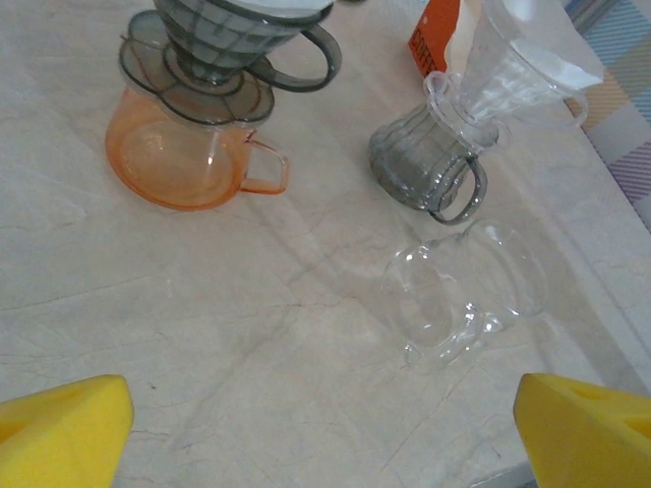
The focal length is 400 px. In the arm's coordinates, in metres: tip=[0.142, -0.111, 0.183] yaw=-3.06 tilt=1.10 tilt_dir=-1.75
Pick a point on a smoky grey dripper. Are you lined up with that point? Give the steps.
Smoky grey dripper: at (219, 42)
Spot straight below the gripper: (181, 461)
Gap right in the picture ~ -0.039 m (measured parallel to the ground, though from here the point appears right of the landing spot)
Gap up in the picture ~ 0.167 m
Picture right, in the arm's axes = (cos(yaw), sin(yaw)) = (cos(-3.06), sin(-3.06)) = (-0.997, -0.082)
Picture up, in the arm's axes = (-sin(yaw), cos(yaw)) = (0.082, -0.997)
Move = gap right * picture right + gap up * picture up = -0.039 * (-0.997, -0.082) + 0.167 * (0.082, -0.997) = (0.053, -0.163) m
Goal = tip + move = (0.142, -0.111) + (0.053, -0.163) = (0.195, -0.274) m
Distance to move = sqrt(0.053**2 + (-0.163)**2) = 0.171 m
Lined up (within 0.02 m)? 0.171 >= 0.02, so no
